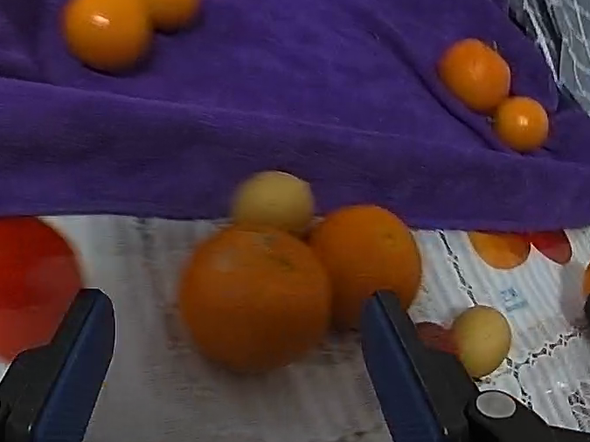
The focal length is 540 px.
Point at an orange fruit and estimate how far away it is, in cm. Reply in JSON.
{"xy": [255, 292], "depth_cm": 12.9}
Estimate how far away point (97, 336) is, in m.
0.098
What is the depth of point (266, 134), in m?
0.161
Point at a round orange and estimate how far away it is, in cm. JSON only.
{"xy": [105, 20], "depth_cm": 18.7}
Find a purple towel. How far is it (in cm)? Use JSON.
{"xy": [303, 67], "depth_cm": 25.4}
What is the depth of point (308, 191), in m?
0.166
